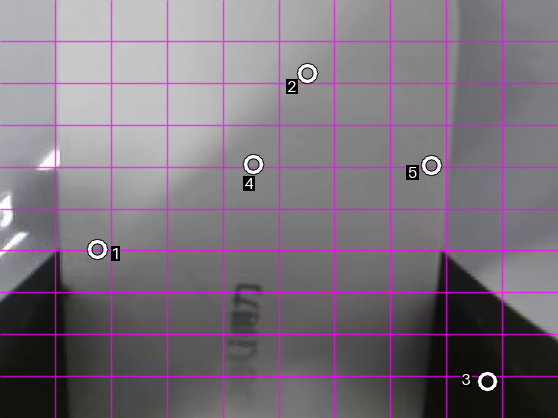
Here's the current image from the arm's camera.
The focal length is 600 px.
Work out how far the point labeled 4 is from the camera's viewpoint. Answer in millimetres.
90

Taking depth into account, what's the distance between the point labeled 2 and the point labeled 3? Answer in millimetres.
48

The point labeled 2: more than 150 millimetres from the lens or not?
no

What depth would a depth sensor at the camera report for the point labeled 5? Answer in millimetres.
92

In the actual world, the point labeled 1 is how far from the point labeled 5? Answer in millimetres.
53

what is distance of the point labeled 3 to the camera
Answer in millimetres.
82

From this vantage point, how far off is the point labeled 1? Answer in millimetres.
93

